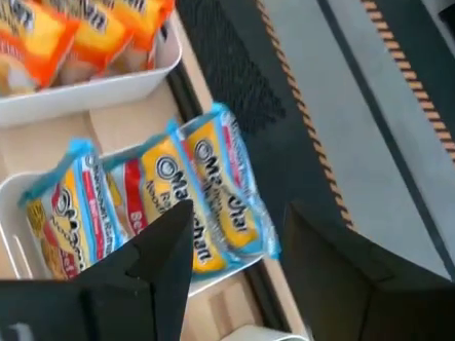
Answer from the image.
Which side of the orange packet seen at (14, 37) is the inner side, facing the blue beef-flavour Maruchan noodle packet seen at (216, 146), in the image, left or right? -> right
After swapping the orange packet seen at (14, 37) with the blue beef-flavour Maruchan noodle packet seen at (216, 146), is the orange packet seen at (14, 37) on the left or right side of the blue beef-flavour Maruchan noodle packet seen at (216, 146), as seen by the camera? -> right
